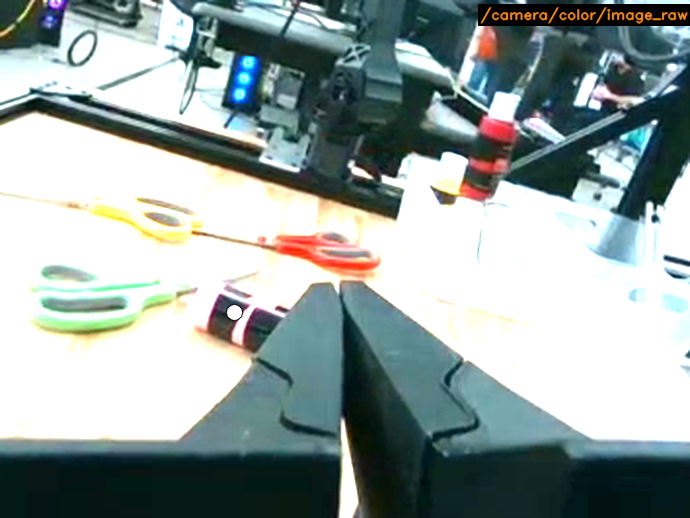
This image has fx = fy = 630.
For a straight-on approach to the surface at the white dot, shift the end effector 4.1 centimetres to the left and 15.2 centimetres down.
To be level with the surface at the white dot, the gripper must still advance 25.8 centimetres.
